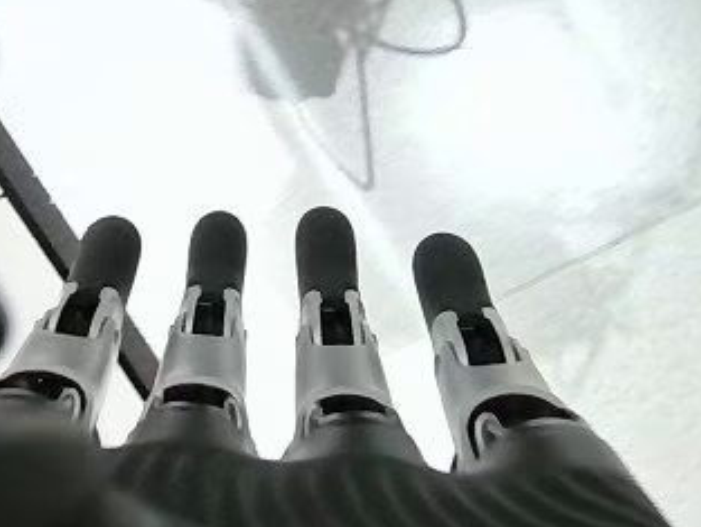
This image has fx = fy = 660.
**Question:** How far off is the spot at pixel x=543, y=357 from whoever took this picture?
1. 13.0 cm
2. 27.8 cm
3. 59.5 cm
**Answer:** 3.

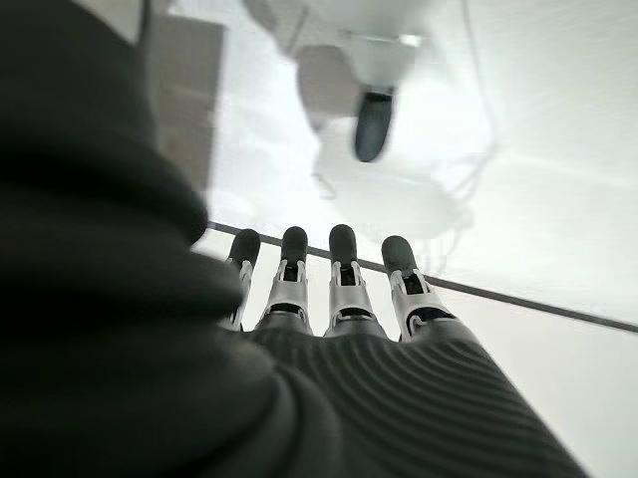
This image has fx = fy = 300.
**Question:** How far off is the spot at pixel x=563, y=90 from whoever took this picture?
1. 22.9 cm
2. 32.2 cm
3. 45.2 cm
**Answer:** 3.

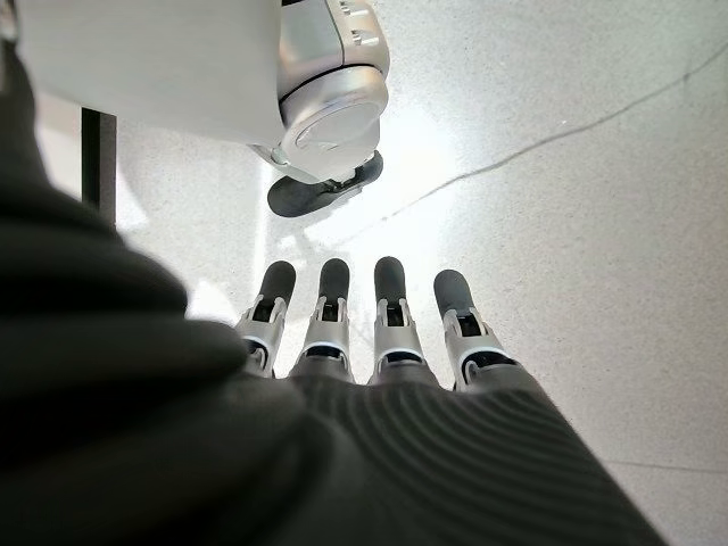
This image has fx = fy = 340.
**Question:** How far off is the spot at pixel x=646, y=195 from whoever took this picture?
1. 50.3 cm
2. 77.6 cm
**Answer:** 1.

